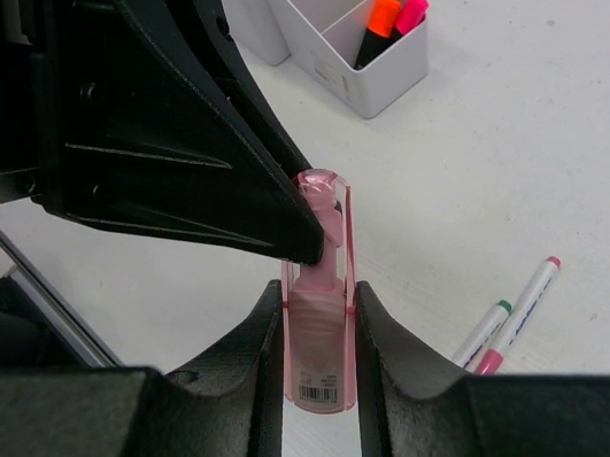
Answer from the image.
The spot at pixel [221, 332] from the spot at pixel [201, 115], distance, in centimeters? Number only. 32.0
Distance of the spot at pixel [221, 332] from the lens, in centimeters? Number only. 41.3
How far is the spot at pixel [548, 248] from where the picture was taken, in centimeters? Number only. 36.3
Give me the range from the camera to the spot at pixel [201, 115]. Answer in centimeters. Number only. 12.2
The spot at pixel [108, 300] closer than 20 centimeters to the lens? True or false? False
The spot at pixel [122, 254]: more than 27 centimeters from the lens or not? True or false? True
